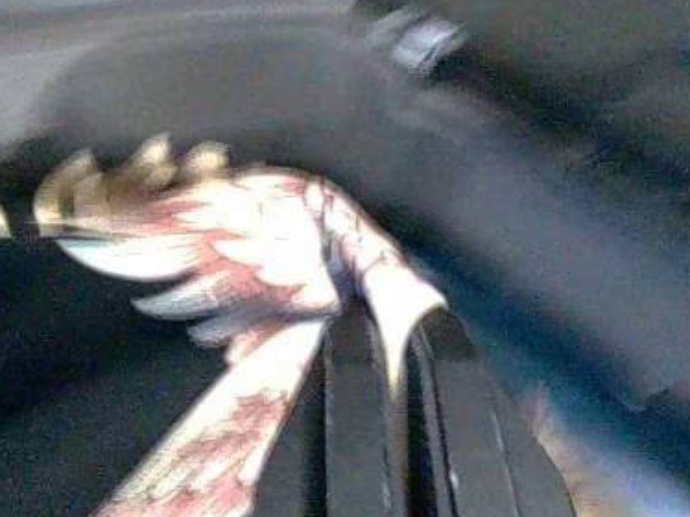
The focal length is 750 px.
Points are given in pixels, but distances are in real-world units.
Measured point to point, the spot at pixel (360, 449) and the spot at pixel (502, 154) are 37.7 centimetres apart.
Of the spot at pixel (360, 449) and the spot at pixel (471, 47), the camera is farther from the spot at pixel (471, 47).
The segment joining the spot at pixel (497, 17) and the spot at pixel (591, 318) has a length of 18.4 centimetres.
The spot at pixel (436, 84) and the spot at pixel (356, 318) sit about 37.8 centimetres from each other.
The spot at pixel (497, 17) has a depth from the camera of 43.9 centimetres.
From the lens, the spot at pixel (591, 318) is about 44.2 centimetres away.
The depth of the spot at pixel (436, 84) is 45.3 centimetres.
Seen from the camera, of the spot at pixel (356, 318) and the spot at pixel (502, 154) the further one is the spot at pixel (502, 154).
